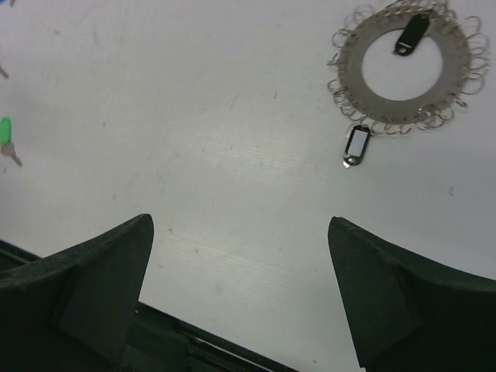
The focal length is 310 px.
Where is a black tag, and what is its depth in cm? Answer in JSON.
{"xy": [419, 23], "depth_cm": 34.1}
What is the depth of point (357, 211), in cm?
35.1
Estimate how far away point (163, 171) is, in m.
0.419
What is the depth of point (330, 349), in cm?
34.9
